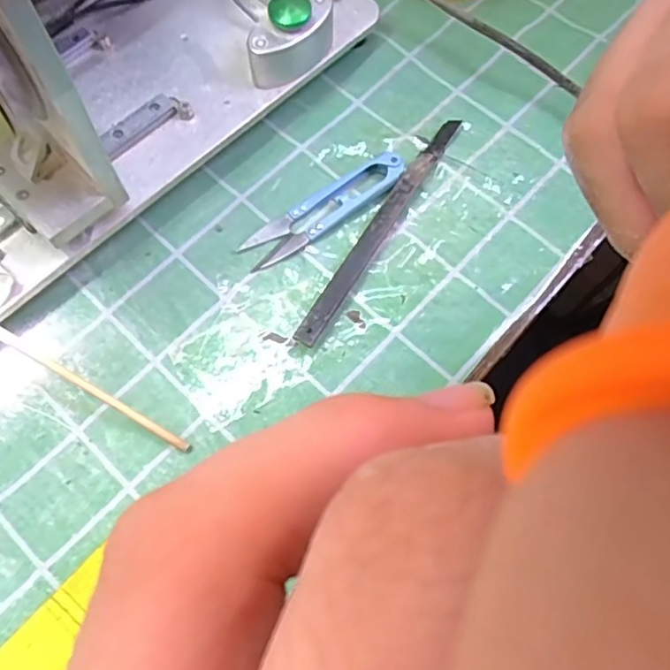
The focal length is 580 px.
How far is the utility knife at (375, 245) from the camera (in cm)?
31.9
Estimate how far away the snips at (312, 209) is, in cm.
32.1
